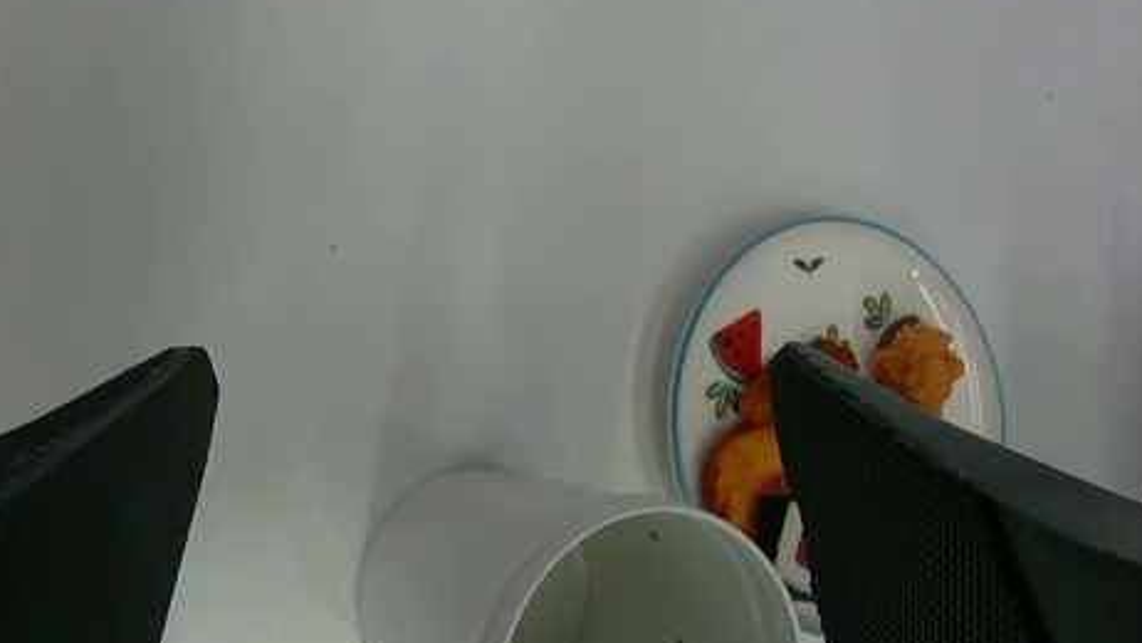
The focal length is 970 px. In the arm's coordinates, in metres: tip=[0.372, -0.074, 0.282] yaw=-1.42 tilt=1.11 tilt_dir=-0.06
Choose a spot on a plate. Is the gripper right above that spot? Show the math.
Plate: pixel (836, 275)
Spot straight below the gripper: (242, 410)
Offset right in the image ≈ 0.297 m
Offset up in the image ≈ 0.072 m
Image right, in the arm's axes = (cos(yaw), sin(yaw)) = (cos(-1.42), sin(-1.42)) = (0.150, -0.989)
Image up, in the arm's axes = (-sin(yaw), cos(yaw)) = (0.989, 0.150)
Move = offset right · image right + offset up · image up = 0.297 · (0.150, -0.989) + 0.072 · (0.989, 0.150) = (0.116, -0.283) m
New position = tip + move = (0.372, -0.074) + (0.116, -0.283) = (0.488, -0.357) m
Length of the move = √(0.116² + (-0.283)²) = 0.306 m
Lined up (within 0.02 m)? 0.306 ≥ 0.02, so no
